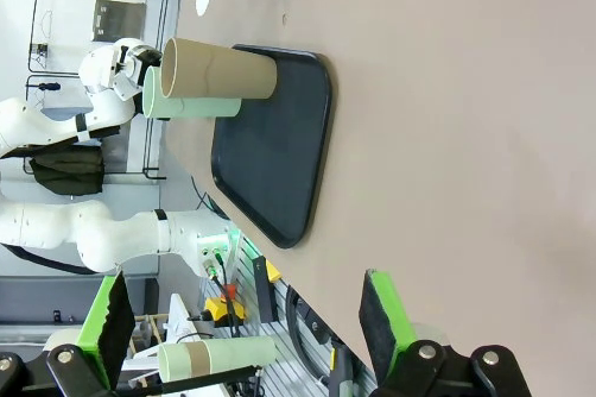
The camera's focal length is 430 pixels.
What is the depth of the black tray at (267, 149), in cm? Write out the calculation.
Physical span ≈ 26.2 cm
Edge pixels: (256, 224), (283, 50)
Span in the image = √((283 − 256)² + (224 − 50)²) = 176 px
Depth = focal length × physical span ÷ span in the image = 430 × 26.2 ÷ 176 = 64.0 cm
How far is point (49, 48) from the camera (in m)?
3.847
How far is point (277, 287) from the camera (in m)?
0.902
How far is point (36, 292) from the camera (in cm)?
460.3
